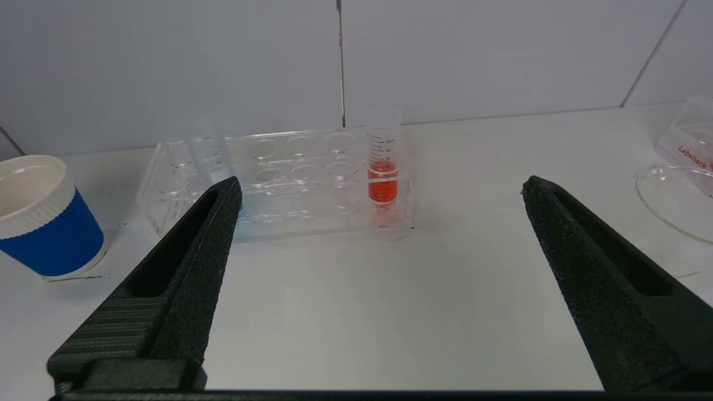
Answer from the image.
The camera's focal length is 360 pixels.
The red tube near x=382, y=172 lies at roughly 32 centimeters from the camera.
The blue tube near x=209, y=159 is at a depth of 29 centimeters.
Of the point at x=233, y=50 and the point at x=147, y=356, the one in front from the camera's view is the point at x=147, y=356.
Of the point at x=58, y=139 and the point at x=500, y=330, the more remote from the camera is the point at x=58, y=139.
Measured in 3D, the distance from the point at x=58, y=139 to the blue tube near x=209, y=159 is 31 centimeters.
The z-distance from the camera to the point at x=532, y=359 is 28 centimeters.
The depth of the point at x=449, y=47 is 42 centimeters.
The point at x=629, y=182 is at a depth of 42 centimeters.
